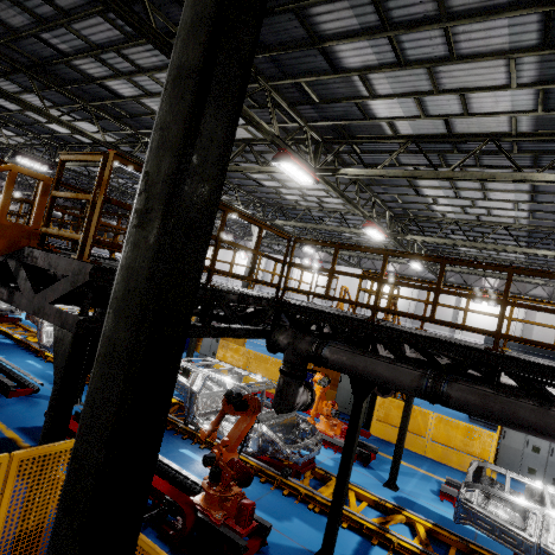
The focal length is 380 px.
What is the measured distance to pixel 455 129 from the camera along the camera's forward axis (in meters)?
9.01

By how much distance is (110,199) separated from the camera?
15.2 feet

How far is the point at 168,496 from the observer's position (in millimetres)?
6496

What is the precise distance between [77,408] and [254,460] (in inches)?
207

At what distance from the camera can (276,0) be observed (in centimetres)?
652

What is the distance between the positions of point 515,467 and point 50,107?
20.9 m

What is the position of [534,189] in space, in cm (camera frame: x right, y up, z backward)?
(784, 268, -1097)

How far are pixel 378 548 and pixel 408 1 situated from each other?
9.55m

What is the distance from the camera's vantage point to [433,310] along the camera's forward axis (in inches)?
239

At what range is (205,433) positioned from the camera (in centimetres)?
747

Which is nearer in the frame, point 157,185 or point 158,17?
point 157,185

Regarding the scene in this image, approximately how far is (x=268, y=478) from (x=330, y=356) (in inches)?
168

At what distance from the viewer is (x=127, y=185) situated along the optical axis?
27.0m

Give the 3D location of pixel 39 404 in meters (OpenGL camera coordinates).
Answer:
(-6.27, -3.41, -10.62)

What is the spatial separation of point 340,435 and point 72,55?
12915mm

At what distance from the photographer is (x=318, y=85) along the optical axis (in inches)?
344

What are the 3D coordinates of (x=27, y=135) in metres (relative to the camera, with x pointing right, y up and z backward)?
(-12.28, 7.02, -19.95)

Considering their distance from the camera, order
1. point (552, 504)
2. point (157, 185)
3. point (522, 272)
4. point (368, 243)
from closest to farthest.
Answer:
point (157, 185) → point (522, 272) → point (552, 504) → point (368, 243)

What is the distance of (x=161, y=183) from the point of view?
268 cm

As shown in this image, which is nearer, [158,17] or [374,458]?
[158,17]

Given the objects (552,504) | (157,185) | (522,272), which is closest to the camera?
(157,185)

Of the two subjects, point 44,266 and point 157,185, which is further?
point 44,266

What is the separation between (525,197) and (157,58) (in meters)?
11.6
